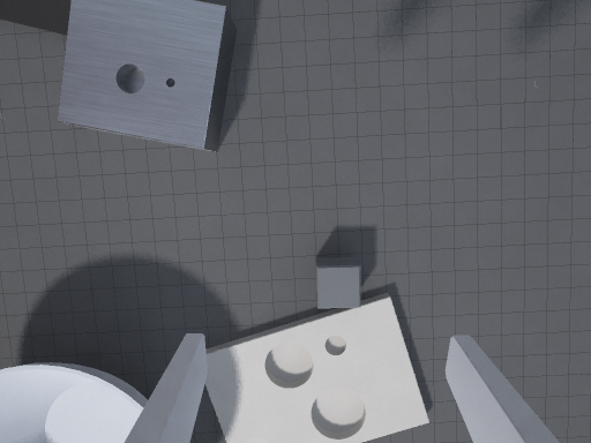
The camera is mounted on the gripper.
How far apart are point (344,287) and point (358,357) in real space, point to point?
approximately 6cm
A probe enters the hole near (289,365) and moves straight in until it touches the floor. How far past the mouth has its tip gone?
approximately 1cm
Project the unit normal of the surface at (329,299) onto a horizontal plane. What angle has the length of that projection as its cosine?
approximately 90°
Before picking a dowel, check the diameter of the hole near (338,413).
approximately 4cm
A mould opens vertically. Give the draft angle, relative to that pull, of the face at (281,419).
approximately 90°
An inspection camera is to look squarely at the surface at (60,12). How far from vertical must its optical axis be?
approximately 0°
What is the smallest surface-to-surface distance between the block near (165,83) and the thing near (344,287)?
approximately 10cm
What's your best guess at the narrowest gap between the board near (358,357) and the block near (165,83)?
approximately 13cm
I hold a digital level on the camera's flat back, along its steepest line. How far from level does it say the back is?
approximately 6°
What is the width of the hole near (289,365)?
approximately 3cm
